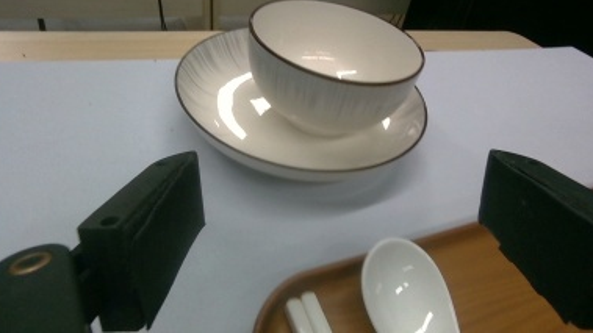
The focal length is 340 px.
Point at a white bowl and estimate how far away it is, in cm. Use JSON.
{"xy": [337, 63], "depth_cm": 26.5}
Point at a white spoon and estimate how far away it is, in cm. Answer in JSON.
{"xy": [409, 304], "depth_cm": 14.8}
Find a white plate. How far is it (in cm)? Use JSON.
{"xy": [244, 128], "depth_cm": 24.0}
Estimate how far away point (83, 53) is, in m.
0.32
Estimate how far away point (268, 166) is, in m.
0.19
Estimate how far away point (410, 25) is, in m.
1.36
